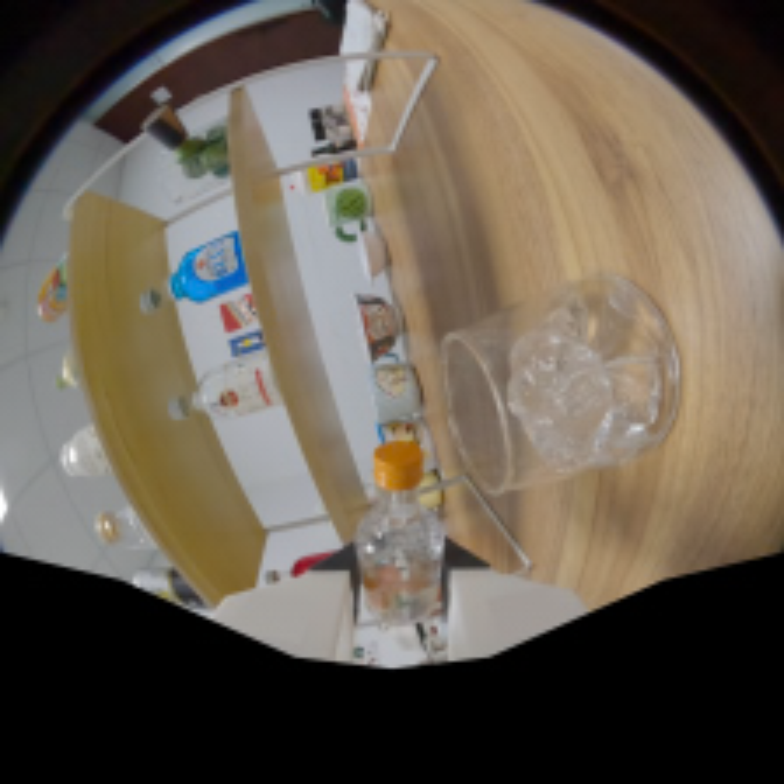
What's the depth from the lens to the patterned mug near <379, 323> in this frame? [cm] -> Its depth is about 54.8 centimeters.
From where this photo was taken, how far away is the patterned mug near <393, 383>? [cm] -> 59.2 centimeters.
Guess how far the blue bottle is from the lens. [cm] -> 15.5 centimeters, roughly.
